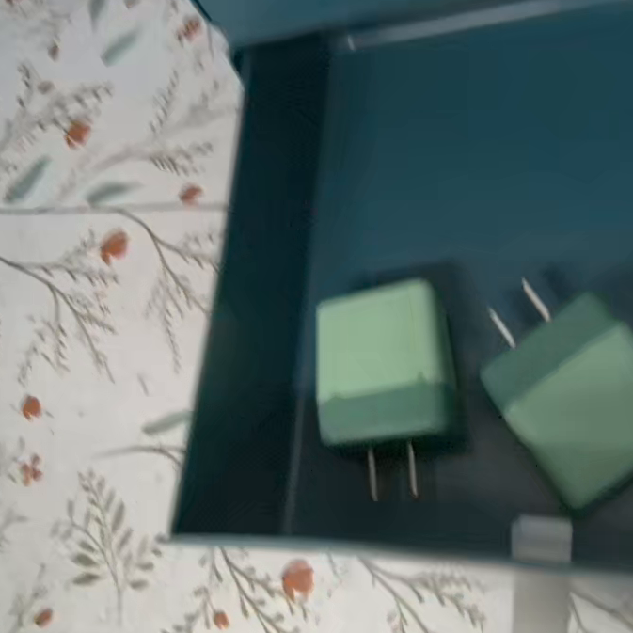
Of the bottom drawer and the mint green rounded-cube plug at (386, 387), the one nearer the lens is the mint green rounded-cube plug.
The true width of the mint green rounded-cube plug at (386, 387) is 1.7 inches.
